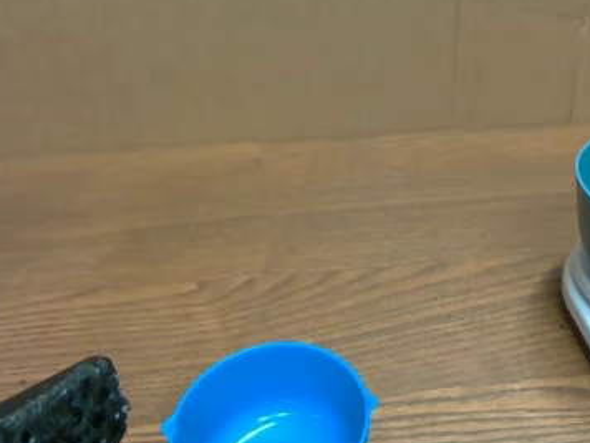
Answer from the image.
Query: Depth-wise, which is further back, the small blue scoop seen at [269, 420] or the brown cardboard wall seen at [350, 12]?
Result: brown cardboard wall
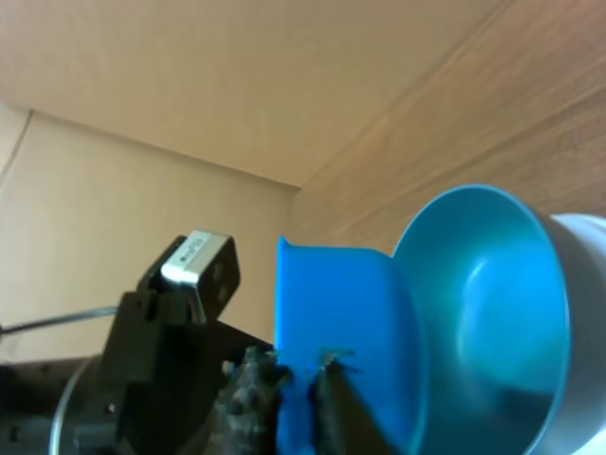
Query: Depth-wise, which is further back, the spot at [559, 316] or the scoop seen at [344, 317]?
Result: spot at [559, 316]
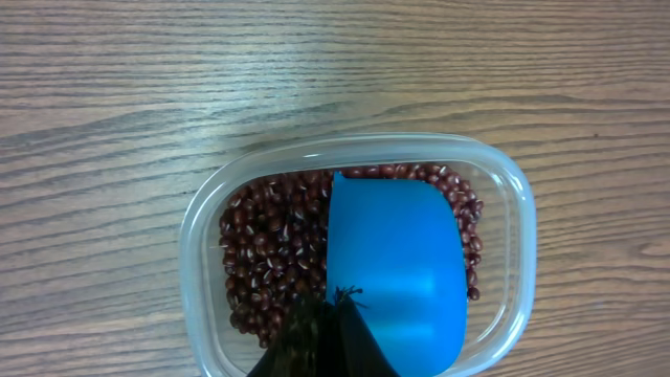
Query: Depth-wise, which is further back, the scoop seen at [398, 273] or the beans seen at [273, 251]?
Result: beans
